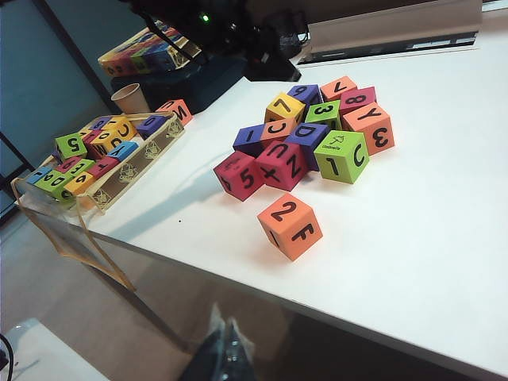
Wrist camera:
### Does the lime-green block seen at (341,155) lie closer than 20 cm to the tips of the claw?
No

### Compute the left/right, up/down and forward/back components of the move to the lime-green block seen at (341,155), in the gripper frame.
Right 10.9 cm, down 12.6 cm, forward 36.4 cm

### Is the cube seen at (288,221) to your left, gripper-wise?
No

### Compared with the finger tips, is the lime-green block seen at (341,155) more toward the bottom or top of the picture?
Top

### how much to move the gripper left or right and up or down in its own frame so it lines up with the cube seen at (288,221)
Right 3.8 cm, down 16.6 cm

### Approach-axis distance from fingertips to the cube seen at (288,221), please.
Approx. 27.2 cm

